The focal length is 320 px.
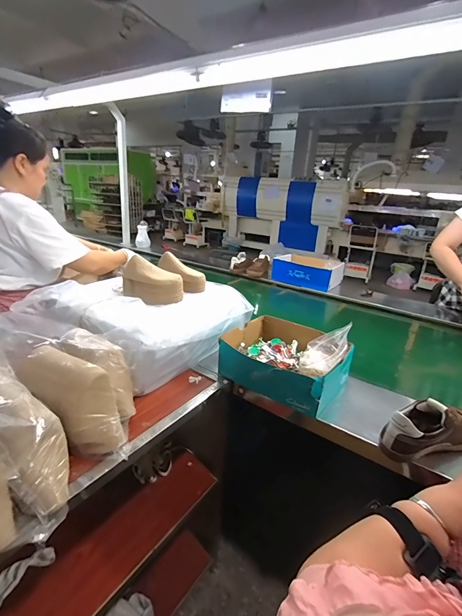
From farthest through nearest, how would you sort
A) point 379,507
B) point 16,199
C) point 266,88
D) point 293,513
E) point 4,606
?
point 266,88
point 16,199
point 293,513
point 4,606
point 379,507

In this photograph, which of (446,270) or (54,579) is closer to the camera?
(54,579)

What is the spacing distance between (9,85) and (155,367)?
1885mm

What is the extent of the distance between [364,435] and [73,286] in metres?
0.757

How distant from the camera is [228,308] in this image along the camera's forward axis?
0.958 metres

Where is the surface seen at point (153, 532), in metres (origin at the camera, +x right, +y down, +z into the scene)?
(-0.186, 0.541, 0.760)

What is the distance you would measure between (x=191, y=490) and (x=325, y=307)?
43.13 inches

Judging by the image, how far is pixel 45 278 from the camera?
104.8cm

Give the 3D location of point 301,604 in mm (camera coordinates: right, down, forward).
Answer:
(53, 222, 236)

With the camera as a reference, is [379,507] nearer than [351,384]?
Yes

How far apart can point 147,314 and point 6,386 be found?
12.28 inches

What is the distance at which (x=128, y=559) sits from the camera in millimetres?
722

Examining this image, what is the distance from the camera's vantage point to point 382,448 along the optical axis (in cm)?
61.2

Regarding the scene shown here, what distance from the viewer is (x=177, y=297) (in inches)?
33.55

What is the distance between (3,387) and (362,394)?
2.528ft

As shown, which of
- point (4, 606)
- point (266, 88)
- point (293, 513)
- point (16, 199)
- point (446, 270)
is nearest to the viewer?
point (4, 606)

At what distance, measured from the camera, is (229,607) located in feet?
3.209

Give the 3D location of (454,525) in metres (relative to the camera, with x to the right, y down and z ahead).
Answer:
(0.245, 0.238, 0.346)

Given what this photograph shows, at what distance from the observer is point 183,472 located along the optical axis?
93.0 cm

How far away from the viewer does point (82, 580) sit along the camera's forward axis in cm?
67.4

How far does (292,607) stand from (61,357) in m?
0.505

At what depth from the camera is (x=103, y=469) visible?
1.821ft

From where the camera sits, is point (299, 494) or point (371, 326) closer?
point (299, 494)
